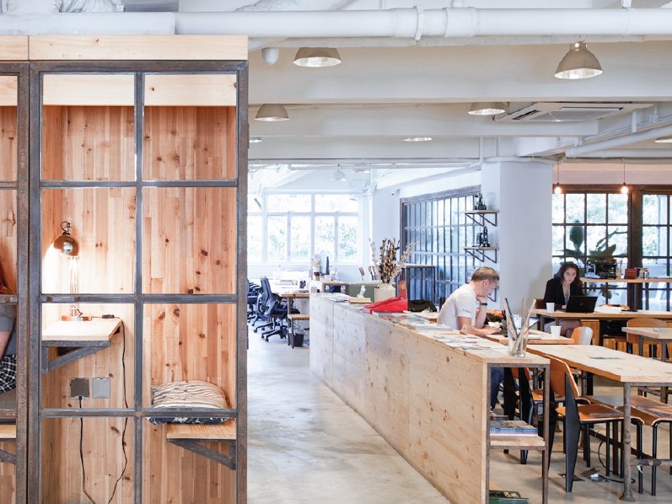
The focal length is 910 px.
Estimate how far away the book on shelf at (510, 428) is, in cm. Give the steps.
Edges: (489, 427), (537, 429)
Physical size ≈ 26.6 cm
Apparent size = √((537 - 489)² + (429 - 427)²) = 48 px
Distance from the camera = focal length · physical size / apparent size = 910 · 26.6 / 48 = 504.3 cm
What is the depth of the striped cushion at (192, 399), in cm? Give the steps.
Edges: (151, 402), (227, 403)
Physical size ≈ 34.7 cm
Apparent size = √((227 - 151)² + (403 - 402)²) = 76 px
Distance from the camera = focal length · physical size / apparent size = 910 · 34.7 / 76 = 415.5 cm
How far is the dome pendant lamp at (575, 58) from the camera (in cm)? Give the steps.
Edges: (554, 72), (603, 72)
Physical size ≈ 33.3 cm
Apparent size = 603 - 554 = 49 px
Distance from the camera = focal length · physical size / apparent size = 910 · 33.3 / 49 = 618.4 cm
